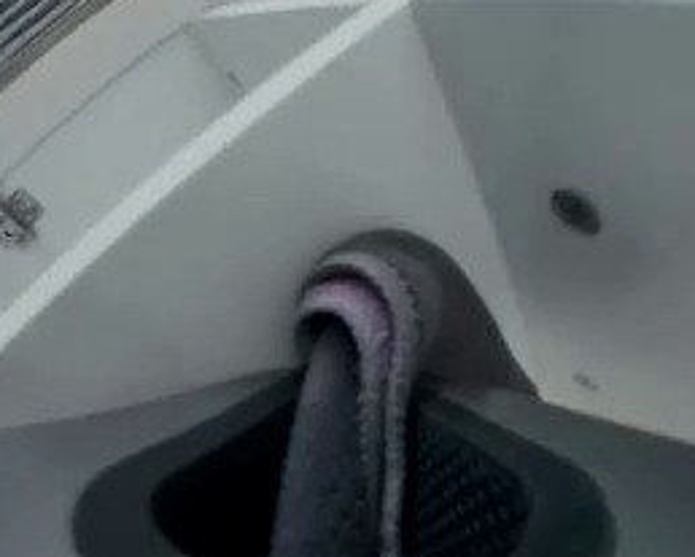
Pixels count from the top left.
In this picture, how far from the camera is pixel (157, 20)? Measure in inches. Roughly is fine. 10 in or so.
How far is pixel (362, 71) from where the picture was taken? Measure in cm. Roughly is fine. 8 cm, roughly.
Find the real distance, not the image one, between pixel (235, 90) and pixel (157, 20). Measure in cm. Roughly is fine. Somewhere around 9 cm.
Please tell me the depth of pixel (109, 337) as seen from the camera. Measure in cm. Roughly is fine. About 8 cm from the camera.
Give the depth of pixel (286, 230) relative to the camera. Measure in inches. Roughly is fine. Depth: 3 in.
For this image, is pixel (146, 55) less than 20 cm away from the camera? no
